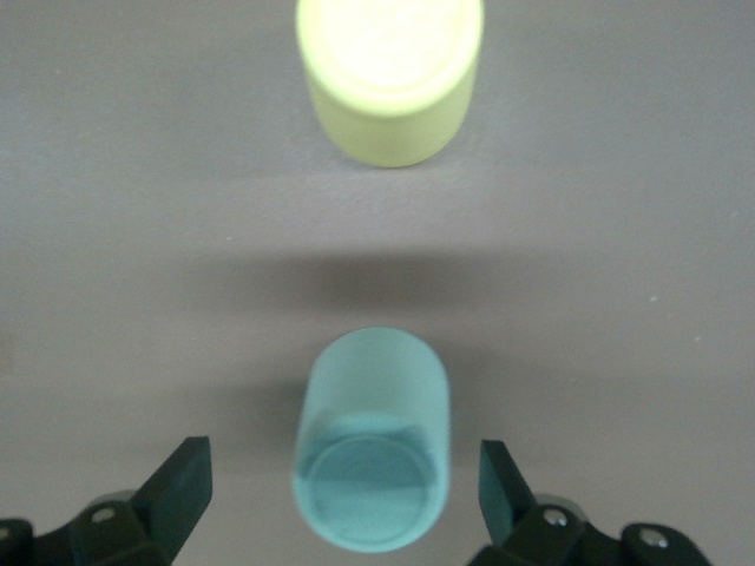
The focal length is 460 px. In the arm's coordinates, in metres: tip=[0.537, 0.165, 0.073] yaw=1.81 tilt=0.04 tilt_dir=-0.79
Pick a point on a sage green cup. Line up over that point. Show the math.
Sage green cup: at (375, 454)
Spot straight below the gripper: (350, 450)
Gap right in the picture ≈ 0.009 m
Gap up in the picture ≈ 0.001 m
Picture right, in the arm's axes = (cos(yaw), sin(yaw)) = (cos(1.81), sin(1.81)) = (-0.237, 0.972)
Picture up, in the arm's axes = (-sin(yaw), cos(yaw)) = (-0.972, -0.237)
Move = gap right × picture right + gap up × picture up = 0.009 × (-0.237, 0.972) + 0.001 × (-0.972, -0.237) = (-0.003, 0.009) m
New position = tip + move = (0.537, 0.165) + (-0.003, 0.009) = (0.534, 0.174) m
Distance to move = √((-0.003)² + 0.009²) = 0.009 m
Lined up already (within 0.02 m)? 0.009 < 0.02, so yes
